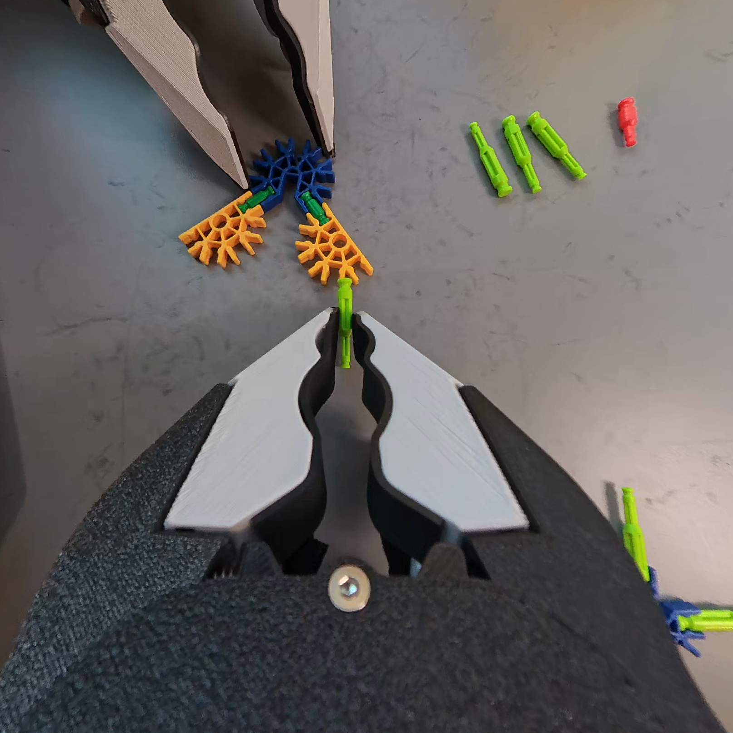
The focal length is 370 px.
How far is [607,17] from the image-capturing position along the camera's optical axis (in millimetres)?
180

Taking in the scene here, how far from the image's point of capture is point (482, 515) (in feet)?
0.22

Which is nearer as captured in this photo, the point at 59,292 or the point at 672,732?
the point at 672,732

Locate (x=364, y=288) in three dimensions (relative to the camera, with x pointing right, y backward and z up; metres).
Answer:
(-0.002, -0.161, 0.035)

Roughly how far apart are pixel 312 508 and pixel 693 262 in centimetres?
19.5

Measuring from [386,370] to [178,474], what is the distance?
5.7cm

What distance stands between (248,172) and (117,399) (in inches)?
4.60

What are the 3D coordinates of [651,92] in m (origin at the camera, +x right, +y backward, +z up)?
(0.133, -0.176, 0.130)

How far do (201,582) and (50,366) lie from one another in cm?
15.0

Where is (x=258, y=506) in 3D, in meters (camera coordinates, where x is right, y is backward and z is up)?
(-0.020, -0.067, -0.025)

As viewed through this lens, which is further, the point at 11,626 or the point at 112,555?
the point at 11,626

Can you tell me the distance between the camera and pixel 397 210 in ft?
0.54

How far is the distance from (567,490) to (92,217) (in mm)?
208

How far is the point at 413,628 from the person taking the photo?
50 millimetres

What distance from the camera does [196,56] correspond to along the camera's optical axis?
0.12m

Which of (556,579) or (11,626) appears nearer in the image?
(556,579)

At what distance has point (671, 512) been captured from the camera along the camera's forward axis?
154 millimetres

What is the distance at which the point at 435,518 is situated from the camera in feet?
0.22

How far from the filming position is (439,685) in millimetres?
45

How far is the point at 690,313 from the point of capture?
16.4 centimetres

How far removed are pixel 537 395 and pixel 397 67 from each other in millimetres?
168
